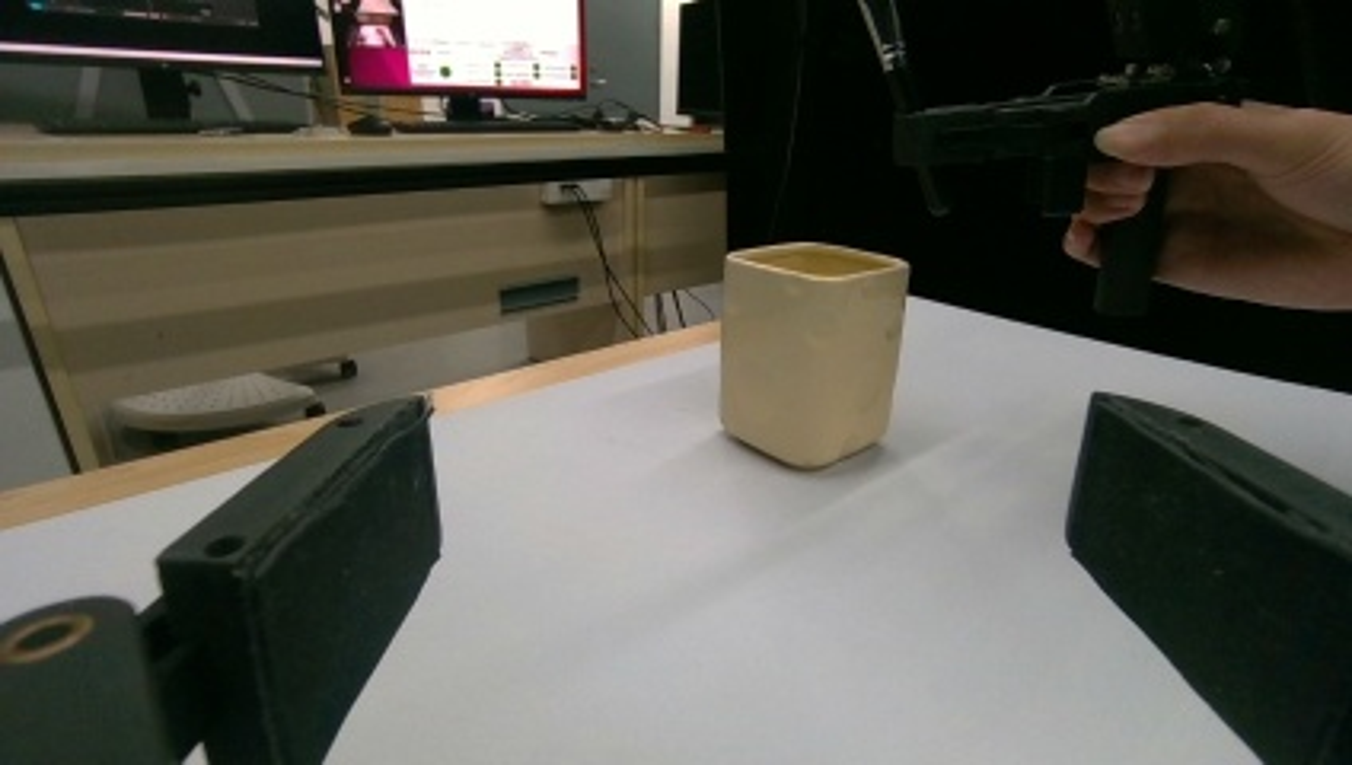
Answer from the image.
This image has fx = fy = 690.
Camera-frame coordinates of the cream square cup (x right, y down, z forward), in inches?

(2.6, -1.7, 13.3)

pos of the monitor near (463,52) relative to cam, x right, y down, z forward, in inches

(-20.3, -31.4, 65.6)

